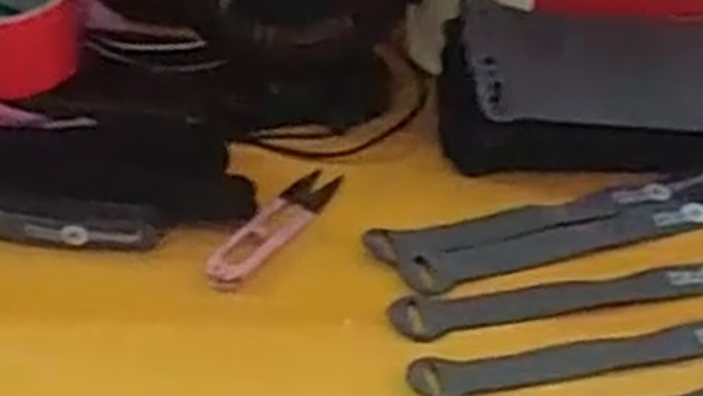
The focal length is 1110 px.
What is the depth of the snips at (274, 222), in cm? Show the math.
Edge pixels: (214, 285), (340, 174)
Actual span ≈ 8.3 cm
Span in the image = √((340 - 214)² + (285 - 174)²) = 168 px
Distance from the camera = focal length · actual span / span in the image = 1110 · 8.3 / 168 = 54.8 cm
